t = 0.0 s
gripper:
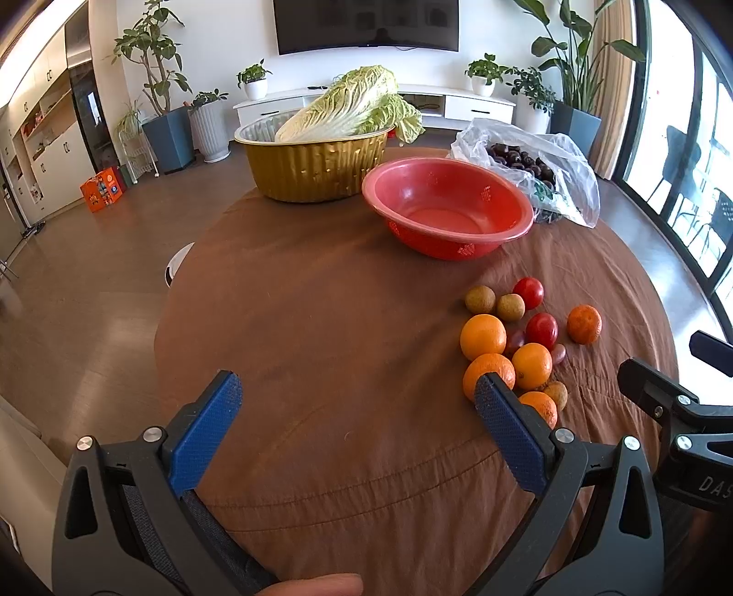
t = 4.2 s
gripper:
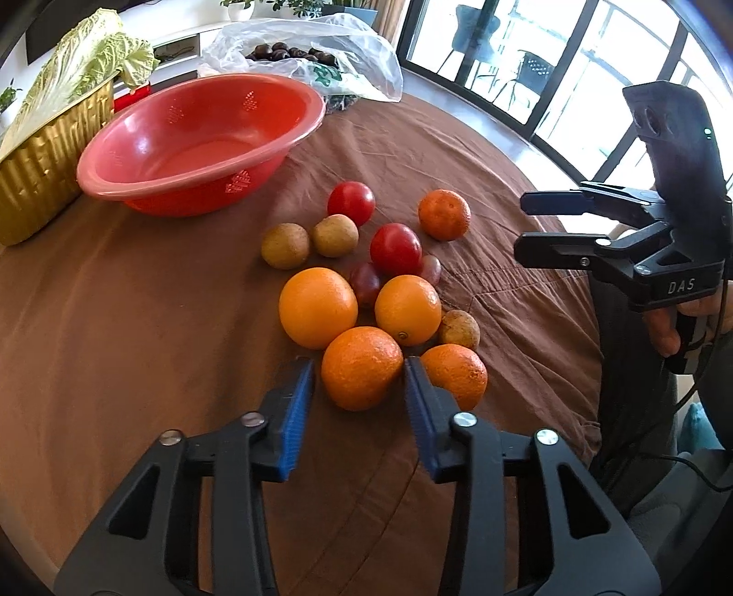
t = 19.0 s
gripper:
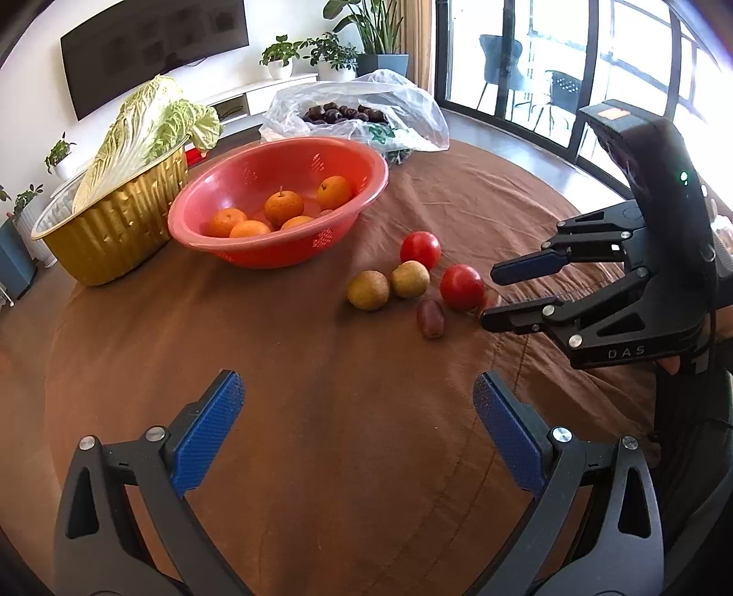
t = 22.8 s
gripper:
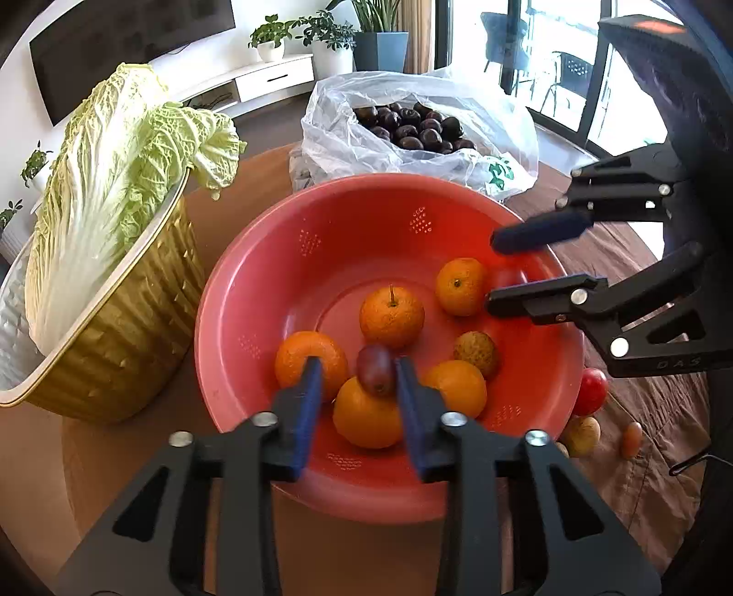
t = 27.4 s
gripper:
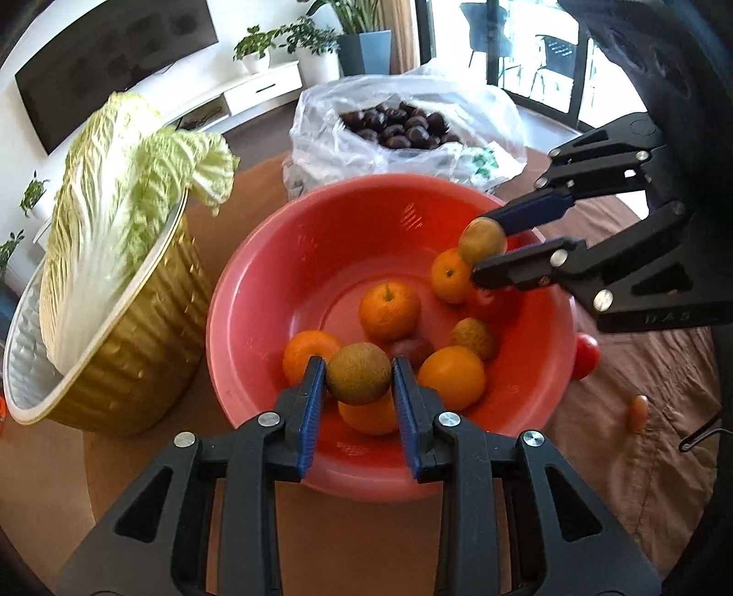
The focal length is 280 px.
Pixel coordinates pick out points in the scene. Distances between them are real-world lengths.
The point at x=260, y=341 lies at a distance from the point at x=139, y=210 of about 109mm.
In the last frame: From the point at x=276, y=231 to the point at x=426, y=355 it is 121mm.
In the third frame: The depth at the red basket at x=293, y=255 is 200mm.
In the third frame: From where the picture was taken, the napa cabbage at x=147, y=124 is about 196mm away.
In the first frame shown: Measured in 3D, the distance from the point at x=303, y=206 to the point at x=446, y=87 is 2126mm.
